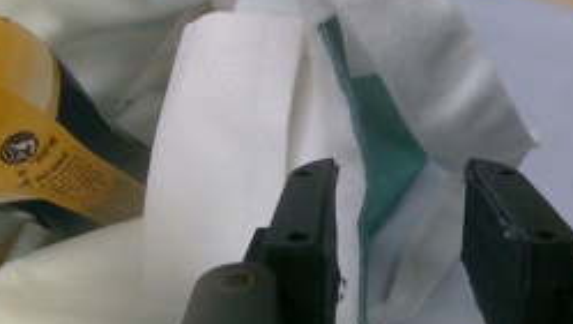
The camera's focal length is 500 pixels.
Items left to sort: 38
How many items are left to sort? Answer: 38 items
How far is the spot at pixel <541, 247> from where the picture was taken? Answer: 0.069 m.
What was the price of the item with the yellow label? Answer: The photo cannot show that.
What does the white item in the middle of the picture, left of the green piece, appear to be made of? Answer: Fabric or paper-like material
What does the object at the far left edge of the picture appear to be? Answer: A dark bottle or similar container
